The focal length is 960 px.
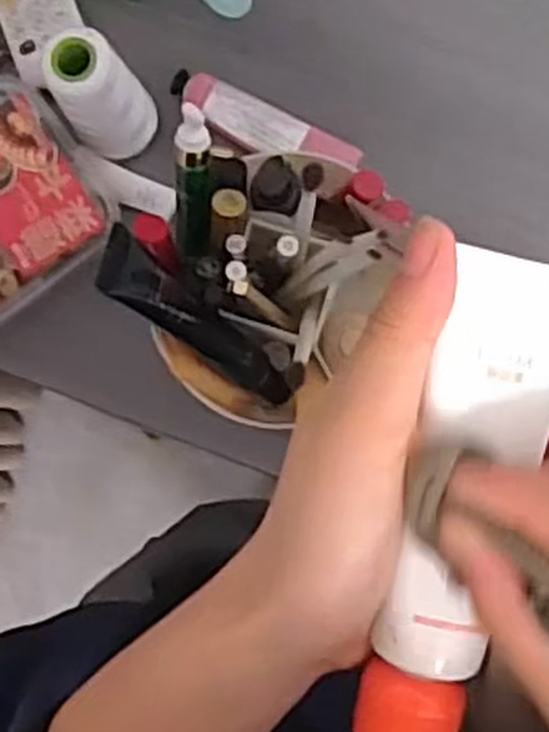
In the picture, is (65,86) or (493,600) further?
(65,86)

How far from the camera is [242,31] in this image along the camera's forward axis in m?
0.614

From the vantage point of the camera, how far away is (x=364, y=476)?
0.741 feet

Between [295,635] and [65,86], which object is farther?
[65,86]

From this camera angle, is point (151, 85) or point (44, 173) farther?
point (151, 85)

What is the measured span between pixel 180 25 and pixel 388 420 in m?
0.468

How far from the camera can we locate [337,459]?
0.228 meters

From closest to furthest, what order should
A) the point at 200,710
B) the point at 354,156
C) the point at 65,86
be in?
the point at 200,710
the point at 65,86
the point at 354,156

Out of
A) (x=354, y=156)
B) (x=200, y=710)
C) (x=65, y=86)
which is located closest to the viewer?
(x=200, y=710)

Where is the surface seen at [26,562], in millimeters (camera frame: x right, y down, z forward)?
(-347, 275, 1353)

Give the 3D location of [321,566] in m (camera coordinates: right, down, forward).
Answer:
(0.011, 0.048, 0.230)

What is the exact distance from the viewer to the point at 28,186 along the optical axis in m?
0.536

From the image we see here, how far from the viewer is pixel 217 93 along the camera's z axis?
0.584m

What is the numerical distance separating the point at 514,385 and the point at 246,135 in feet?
1.264

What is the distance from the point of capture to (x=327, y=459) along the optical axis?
22.9 cm

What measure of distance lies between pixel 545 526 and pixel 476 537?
17 millimetres

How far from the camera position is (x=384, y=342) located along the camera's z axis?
22.7 cm

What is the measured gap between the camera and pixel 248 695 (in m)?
0.247

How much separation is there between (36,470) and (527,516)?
3.929 feet

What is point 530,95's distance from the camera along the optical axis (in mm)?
605

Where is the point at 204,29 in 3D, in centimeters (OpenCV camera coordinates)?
(-4.5, -21.7, 62.0)

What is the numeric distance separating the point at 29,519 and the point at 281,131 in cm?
90.9

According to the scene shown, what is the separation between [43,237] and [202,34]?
0.184 meters
